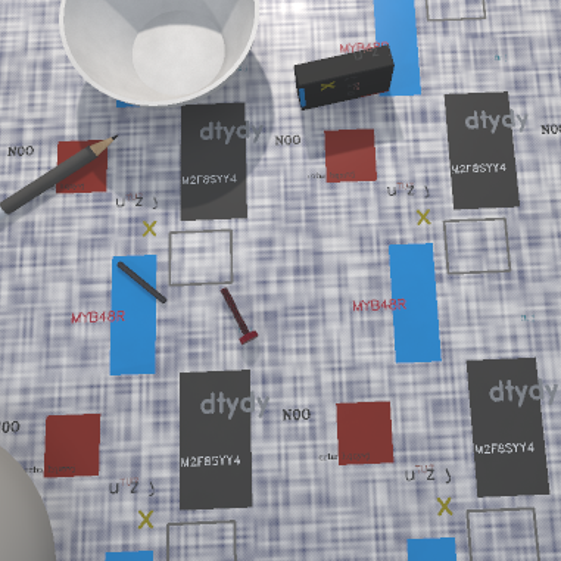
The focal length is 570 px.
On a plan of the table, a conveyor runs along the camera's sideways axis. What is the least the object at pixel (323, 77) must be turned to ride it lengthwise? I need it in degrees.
13
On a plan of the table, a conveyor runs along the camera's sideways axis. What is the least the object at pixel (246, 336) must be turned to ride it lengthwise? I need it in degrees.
62
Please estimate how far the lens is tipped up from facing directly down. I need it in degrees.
10
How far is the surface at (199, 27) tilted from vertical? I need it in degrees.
90
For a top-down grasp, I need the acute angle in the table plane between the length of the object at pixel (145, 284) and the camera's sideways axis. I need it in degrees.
39
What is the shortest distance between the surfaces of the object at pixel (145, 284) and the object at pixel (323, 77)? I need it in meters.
0.185
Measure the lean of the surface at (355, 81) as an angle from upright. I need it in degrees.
1
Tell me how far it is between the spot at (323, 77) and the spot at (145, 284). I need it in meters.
0.208
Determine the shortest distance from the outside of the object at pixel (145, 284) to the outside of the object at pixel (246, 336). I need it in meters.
0.042
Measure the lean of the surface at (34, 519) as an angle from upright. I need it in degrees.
11
